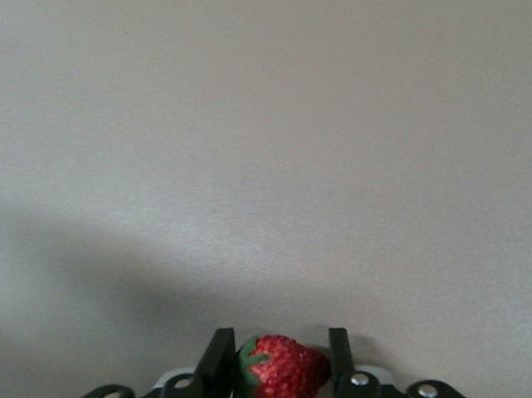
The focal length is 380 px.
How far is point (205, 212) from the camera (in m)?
0.192
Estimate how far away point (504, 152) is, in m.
0.167
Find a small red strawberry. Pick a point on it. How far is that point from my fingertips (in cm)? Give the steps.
Where the fingertips would meet: pixel (281, 347), depth ≈ 16.4 cm
Small red strawberry: pixel (280, 374), depth ≈ 13.7 cm
Forward = object depth - fingertip depth = 13.7 - 16.4 = -2.7 cm
Right of the fingertips ≈ 0.2 cm
Down from the fingertips ≈ 0.0 cm
Straight-line distance = √(forward² + right² + down²) = √((-2.7)² + 0.2² + 0.0²) = 2.7 cm
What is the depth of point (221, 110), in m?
0.208
